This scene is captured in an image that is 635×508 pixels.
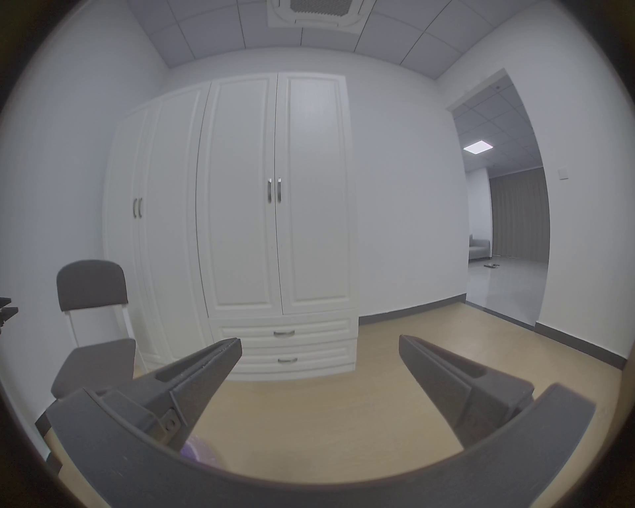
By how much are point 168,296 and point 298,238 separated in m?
0.782

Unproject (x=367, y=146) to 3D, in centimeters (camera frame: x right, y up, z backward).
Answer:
(44.4, 95.2, -132.5)

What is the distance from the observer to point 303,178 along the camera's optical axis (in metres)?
0.775

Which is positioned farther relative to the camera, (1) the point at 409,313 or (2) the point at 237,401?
(1) the point at 409,313

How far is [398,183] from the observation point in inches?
55.25

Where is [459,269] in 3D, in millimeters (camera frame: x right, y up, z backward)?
(1641, -177, -1631)

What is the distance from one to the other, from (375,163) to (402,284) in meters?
1.131

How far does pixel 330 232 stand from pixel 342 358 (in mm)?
722

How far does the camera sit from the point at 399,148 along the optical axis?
1371 mm

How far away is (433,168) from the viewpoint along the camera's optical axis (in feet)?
4.756

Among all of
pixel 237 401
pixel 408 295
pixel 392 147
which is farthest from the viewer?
pixel 408 295

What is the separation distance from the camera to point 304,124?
29.19 inches

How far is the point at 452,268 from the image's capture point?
1608 millimetres

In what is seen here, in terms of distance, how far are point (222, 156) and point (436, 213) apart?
6.060ft

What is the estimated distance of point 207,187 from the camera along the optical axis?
2.333 feet

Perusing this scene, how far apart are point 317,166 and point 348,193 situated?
0.674ft

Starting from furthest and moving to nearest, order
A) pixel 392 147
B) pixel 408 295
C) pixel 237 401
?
pixel 408 295
pixel 392 147
pixel 237 401

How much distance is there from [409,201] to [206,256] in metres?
1.630

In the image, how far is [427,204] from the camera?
1474 millimetres

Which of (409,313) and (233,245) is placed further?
(409,313)

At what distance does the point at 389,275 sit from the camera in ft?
4.871

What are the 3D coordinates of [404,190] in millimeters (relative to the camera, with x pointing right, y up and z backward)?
(806, 588, -1421)

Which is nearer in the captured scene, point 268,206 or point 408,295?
point 268,206
